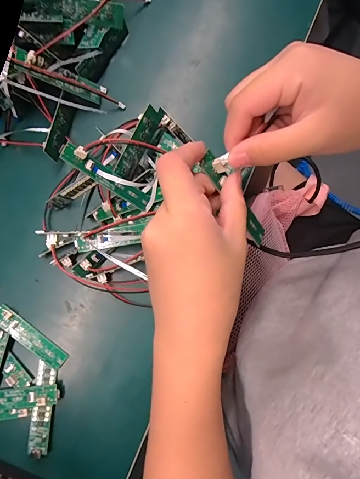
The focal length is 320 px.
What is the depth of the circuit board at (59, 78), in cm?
31.4
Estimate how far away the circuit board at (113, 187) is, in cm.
26.8
